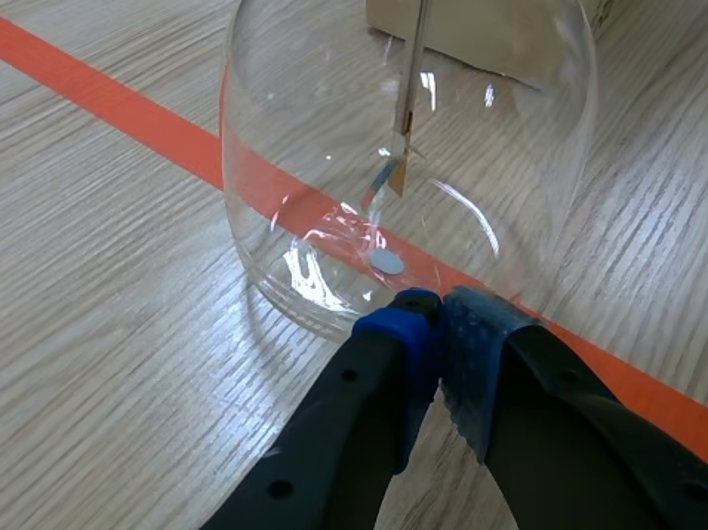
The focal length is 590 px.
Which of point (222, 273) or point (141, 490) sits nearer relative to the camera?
point (141, 490)

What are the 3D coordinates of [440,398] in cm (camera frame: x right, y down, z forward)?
(2.4, 3.7, 15.6)

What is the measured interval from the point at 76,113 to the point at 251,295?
4.43 inches

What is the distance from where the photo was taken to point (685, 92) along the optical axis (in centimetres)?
26.2

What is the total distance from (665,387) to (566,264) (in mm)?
50

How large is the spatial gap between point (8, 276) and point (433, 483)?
0.137 metres

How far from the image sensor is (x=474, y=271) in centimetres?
17.9

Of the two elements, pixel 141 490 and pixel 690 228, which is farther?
pixel 690 228

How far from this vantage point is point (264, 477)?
0.228 ft

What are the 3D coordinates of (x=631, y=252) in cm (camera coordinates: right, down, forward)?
(9.7, -0.4, 19.6)

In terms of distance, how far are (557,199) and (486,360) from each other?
0.121 meters

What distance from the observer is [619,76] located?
268 millimetres

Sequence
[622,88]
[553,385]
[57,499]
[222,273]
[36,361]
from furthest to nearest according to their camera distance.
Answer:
1. [622,88]
2. [222,273]
3. [36,361]
4. [57,499]
5. [553,385]

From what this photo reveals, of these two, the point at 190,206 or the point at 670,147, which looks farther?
the point at 670,147

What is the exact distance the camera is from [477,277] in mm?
177

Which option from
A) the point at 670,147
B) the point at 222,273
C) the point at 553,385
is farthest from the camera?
the point at 670,147

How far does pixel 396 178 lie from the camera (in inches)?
7.88

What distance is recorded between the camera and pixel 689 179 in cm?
22.2

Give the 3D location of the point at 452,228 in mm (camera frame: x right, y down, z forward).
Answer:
(32, -12, 188)

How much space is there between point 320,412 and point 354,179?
0.128 m

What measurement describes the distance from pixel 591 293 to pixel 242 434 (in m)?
0.116

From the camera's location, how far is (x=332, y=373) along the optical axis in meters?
0.093

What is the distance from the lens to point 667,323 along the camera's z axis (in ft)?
0.578
